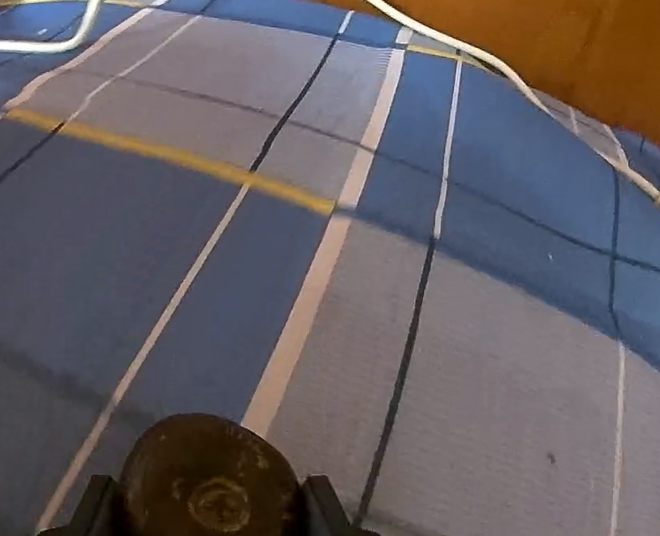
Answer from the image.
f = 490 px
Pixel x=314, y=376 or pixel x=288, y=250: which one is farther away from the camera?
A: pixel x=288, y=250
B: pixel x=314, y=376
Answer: A: pixel x=288, y=250
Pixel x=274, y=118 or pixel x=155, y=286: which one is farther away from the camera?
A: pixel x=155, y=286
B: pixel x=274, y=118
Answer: B: pixel x=274, y=118
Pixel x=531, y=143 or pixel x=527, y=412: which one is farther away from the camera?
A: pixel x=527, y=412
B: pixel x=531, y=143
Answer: B: pixel x=531, y=143
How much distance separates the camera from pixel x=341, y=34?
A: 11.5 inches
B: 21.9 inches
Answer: A: 11.5 inches
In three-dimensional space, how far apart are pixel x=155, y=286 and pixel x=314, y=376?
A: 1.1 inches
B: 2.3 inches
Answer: B: 2.3 inches
